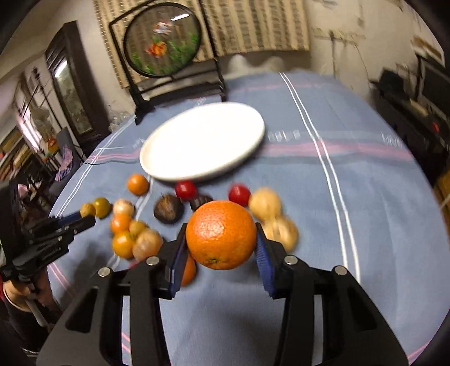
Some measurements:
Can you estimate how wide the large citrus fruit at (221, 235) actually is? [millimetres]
42 mm
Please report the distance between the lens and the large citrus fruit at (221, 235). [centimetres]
9.1 cm
